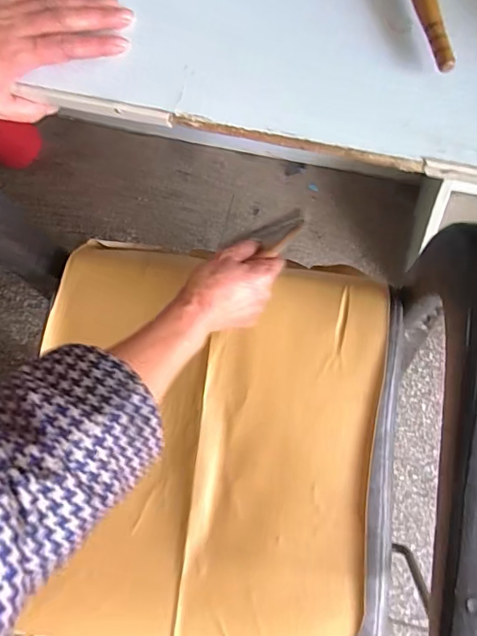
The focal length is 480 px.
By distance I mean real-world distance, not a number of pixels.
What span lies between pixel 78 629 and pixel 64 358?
435 millimetres

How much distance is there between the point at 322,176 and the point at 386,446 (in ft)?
2.27

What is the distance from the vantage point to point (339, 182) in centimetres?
108.8

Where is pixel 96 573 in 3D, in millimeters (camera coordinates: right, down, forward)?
(-156, 285, 612)

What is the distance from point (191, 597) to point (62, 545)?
0.37m

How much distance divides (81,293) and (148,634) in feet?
1.37

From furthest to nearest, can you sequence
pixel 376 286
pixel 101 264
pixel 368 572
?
pixel 101 264, pixel 376 286, pixel 368 572

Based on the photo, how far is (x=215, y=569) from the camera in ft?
1.95

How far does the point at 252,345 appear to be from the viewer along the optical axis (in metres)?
0.62

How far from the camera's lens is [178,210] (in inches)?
43.75

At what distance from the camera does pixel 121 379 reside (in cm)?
32.4

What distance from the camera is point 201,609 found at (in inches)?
23.17

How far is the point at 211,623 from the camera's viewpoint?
0.58 metres

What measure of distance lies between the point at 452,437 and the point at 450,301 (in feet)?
0.38

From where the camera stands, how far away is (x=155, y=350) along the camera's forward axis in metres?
0.39

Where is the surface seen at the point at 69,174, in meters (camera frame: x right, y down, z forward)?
(-0.393, -0.349, 1.158)

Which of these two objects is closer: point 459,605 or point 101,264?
point 459,605

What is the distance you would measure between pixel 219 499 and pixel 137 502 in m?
0.10

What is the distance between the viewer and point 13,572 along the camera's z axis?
0.785 ft

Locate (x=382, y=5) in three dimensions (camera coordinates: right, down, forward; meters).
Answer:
(0.114, -0.249, 0.345)

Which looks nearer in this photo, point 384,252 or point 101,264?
point 101,264

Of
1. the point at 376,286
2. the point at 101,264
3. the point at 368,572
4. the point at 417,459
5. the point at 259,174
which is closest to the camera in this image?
the point at 368,572

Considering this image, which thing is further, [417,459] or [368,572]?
[417,459]
